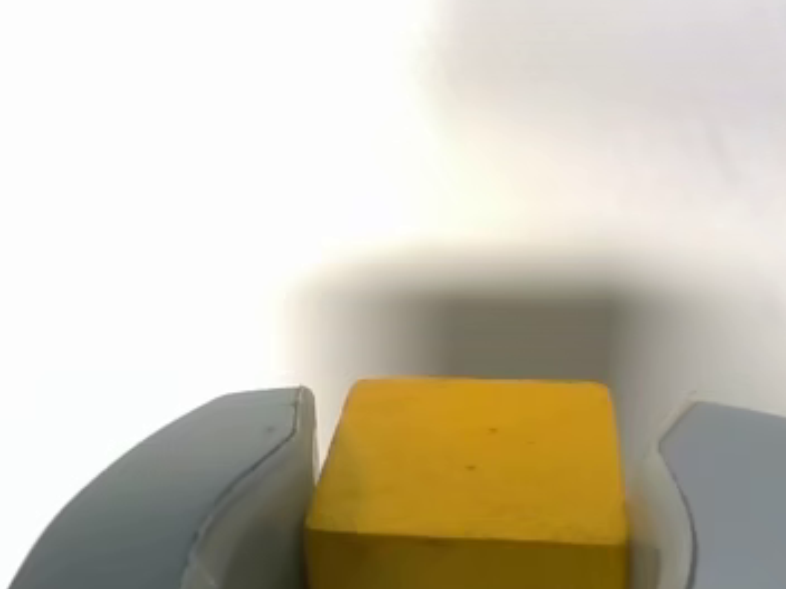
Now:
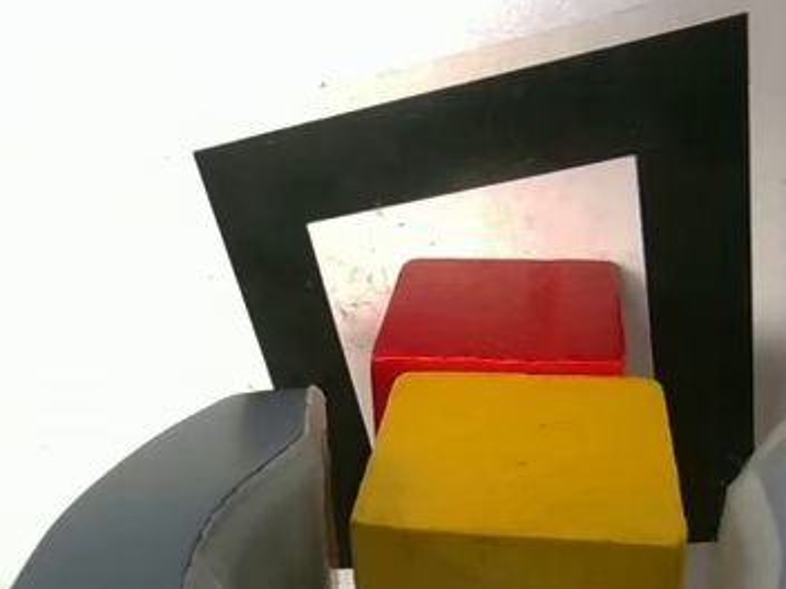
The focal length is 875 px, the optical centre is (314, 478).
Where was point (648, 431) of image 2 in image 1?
moved
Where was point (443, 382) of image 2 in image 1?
moved
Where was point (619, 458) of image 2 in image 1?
moved
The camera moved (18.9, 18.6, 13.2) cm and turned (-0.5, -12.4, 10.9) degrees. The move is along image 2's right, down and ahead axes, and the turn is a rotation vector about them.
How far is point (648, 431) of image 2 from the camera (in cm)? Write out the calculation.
In image 1: it moved, so can't triangulate
Depth by eye ≈ 12.1 cm
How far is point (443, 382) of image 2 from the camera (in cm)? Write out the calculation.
In image 1: it moved, so can't triangulate
Depth by eye ≈ 13.5 cm
